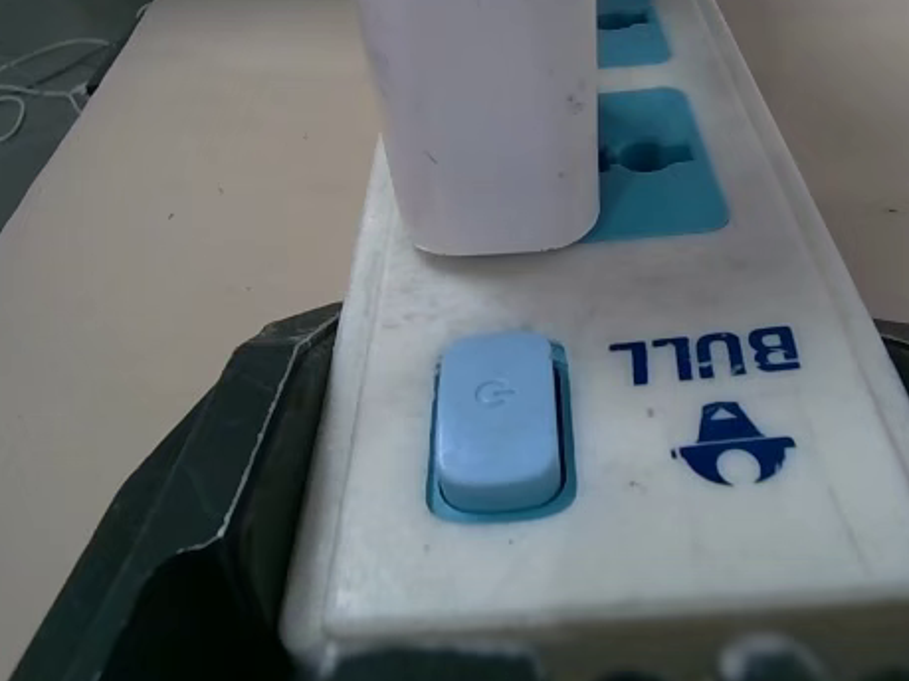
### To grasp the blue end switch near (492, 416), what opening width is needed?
~1.3 cm.

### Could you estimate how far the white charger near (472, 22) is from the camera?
~7.2 cm.

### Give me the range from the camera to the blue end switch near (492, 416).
~6.8 cm.

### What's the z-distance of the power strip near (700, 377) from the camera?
~7.4 cm.

